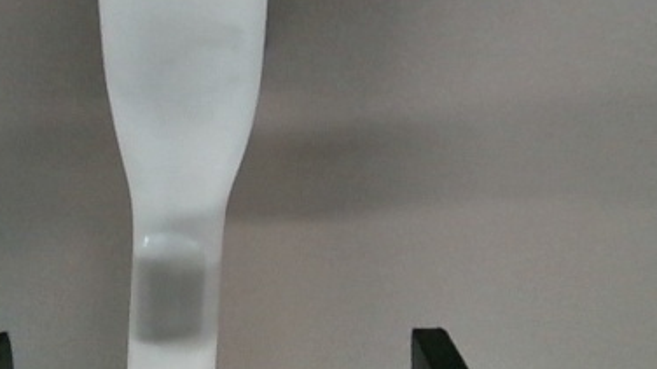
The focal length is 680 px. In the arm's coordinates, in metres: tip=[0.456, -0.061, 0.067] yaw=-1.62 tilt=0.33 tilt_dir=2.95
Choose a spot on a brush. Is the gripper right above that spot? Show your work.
Brush: at (180, 23)
Spot straight below the gripper: (222, 271)
Gap right in the image ~ -0.008 m
Gap up in the image ~ 0.072 m
Image right, in the arm's axes = (cos(yaw), sin(yaw)) = (cos(-1.62), sin(-1.62)) = (-0.049, -0.999)
Image up, in the arm's axes = (-sin(yaw), cos(yaw)) = (0.999, -0.049)
Move = gap right * image right + gap up * image up = -0.008 * (-0.049, -0.999) + 0.072 * (0.999, -0.049) = (0.072, 0.004) m
Target = tip + move = (0.456, -0.061) + (0.072, 0.004) = (0.528, -0.057) m
Length of the move = sqrt(0.072**2 + 0.004**2) = 0.072 m
Lined up (within 0.02 m)? 0.072 >= 0.02, so no
